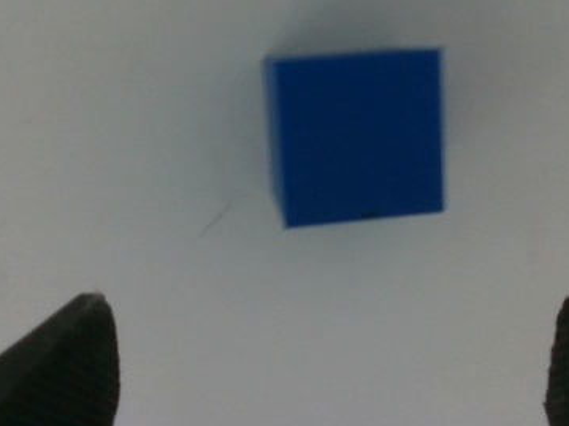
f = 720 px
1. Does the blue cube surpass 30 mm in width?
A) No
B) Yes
B
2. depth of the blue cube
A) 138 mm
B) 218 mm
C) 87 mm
B
